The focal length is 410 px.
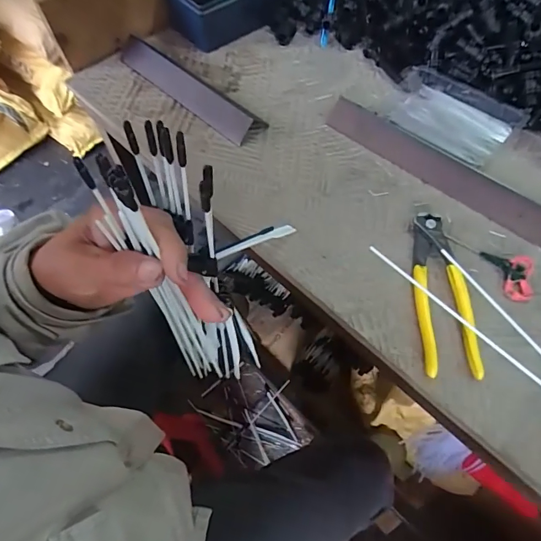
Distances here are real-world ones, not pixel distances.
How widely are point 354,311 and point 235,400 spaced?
0.845 m

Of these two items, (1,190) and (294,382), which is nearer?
(294,382)

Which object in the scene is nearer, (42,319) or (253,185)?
(42,319)

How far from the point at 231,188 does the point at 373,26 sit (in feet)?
1.140

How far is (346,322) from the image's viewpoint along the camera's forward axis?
0.382 m

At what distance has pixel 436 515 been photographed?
1.017 m

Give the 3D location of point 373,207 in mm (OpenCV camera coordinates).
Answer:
(113, -69, 450)

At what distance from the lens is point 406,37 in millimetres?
557

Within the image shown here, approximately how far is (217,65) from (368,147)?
0.263m

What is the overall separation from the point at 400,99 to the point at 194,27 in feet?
1.045

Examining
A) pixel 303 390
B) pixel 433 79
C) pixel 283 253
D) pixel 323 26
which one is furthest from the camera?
pixel 303 390

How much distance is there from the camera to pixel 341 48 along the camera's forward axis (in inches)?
23.82

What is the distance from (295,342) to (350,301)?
713 mm

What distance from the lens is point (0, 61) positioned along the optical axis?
1645 millimetres

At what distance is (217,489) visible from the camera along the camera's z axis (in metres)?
0.540

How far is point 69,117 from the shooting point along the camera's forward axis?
64.97 inches

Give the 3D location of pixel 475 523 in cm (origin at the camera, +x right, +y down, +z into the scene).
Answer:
(48.2, 59.4, 97.1)

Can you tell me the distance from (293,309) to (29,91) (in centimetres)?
147.2

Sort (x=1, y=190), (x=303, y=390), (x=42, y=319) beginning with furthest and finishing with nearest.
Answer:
(x=1, y=190)
(x=303, y=390)
(x=42, y=319)

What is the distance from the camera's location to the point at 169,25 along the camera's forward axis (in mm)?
646

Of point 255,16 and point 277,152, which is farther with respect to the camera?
point 255,16

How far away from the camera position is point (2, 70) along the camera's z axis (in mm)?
1661

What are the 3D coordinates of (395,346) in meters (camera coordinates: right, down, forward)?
(0.110, 0.067, 0.363)
